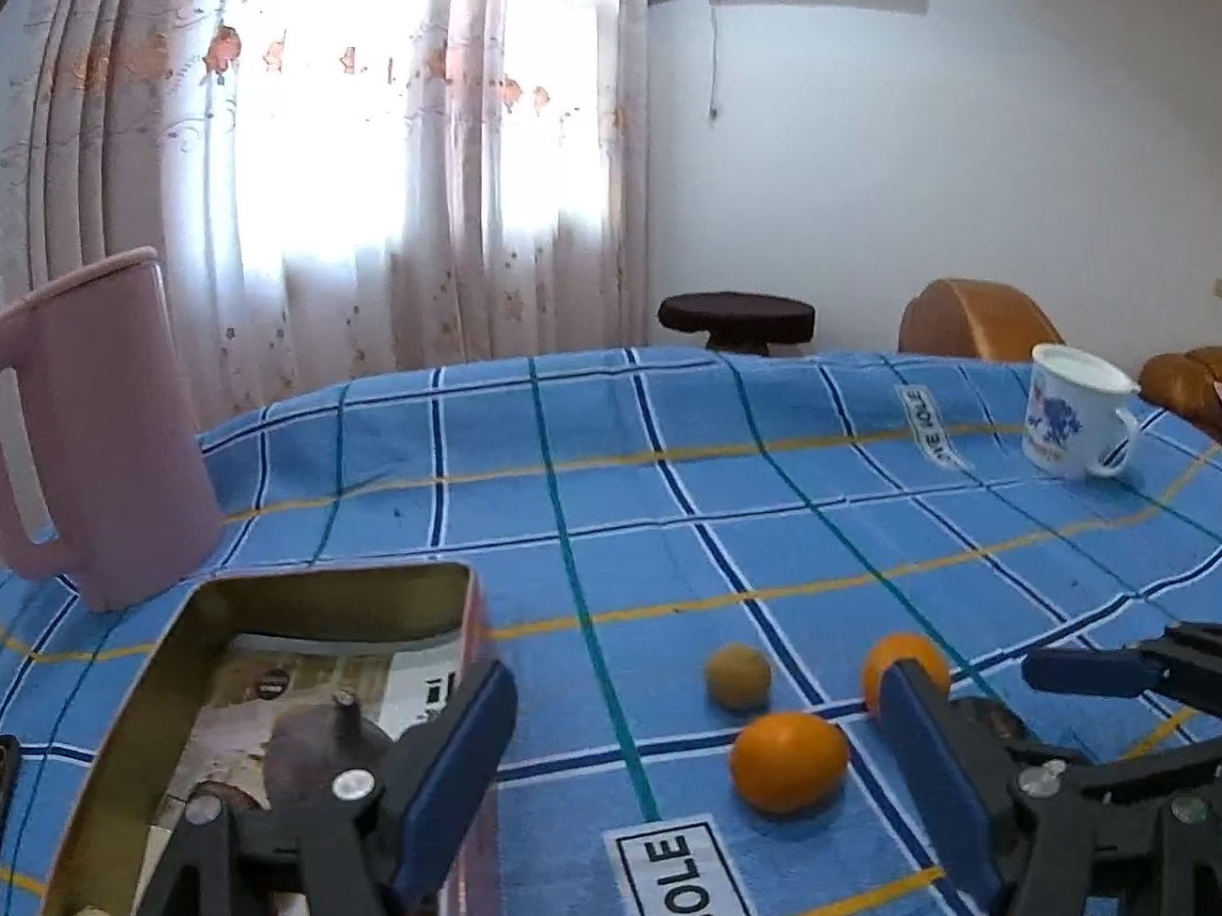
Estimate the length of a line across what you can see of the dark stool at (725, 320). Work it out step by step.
Real span ≈ 57.6 cm
Endpoints: (659, 314), (813, 330)
Apparent span = √((813 − 659)² + (330 − 314)²) = 155 px
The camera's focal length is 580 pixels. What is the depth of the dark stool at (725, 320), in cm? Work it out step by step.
Depth = focal length × real span / apparent span = 580 × 57.6 / 155 = 215.5 cm
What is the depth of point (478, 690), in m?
0.096
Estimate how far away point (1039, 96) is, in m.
1.644
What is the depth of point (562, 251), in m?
1.886
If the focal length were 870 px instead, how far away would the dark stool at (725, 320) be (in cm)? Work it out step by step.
Depth = focal length × real span / apparent span = 870 × 57.6 / 155 = 323.3 cm
